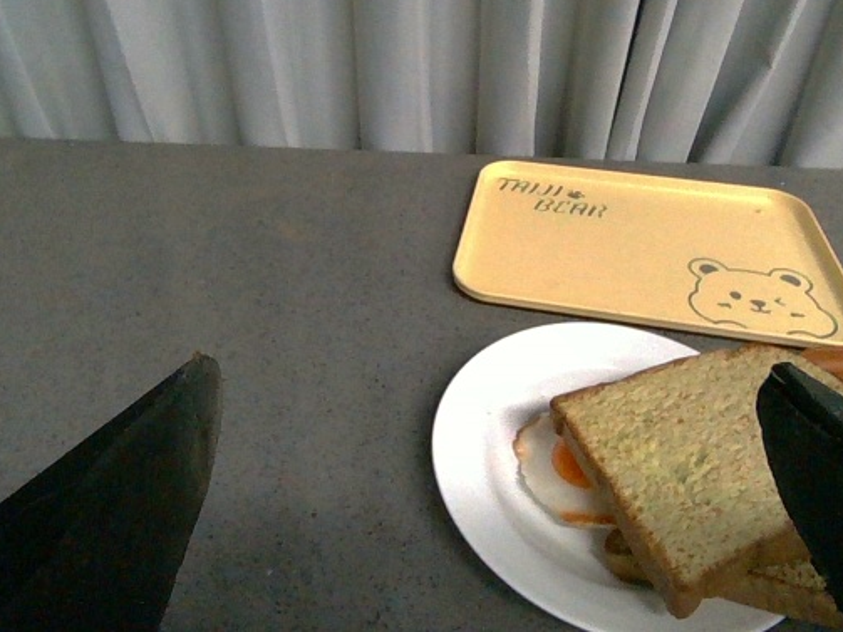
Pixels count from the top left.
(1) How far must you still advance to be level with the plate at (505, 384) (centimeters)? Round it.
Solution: It's 23 centimeters.
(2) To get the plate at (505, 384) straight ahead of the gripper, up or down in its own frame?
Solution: You'd move down.
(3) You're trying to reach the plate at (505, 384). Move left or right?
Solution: It's right for the plate at (505, 384).
